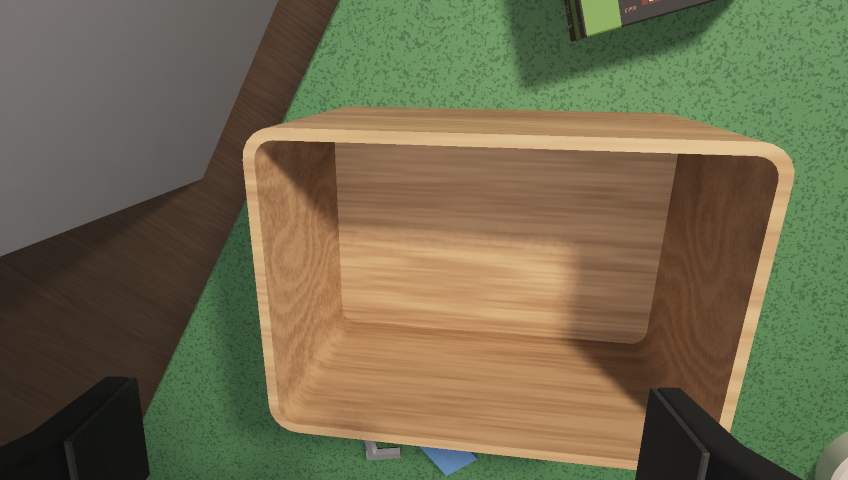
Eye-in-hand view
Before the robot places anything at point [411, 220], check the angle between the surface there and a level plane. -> ~0 degrees
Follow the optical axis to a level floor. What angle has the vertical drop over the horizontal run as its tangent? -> ~69 degrees
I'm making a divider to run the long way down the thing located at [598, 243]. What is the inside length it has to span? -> ~22.7 centimeters
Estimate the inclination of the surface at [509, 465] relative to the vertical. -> ~90 degrees
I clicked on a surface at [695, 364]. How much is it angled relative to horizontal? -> ~90 degrees
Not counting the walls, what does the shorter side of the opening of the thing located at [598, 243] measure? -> ~15.8 centimeters
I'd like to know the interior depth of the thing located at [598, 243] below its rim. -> ~12.1 centimeters
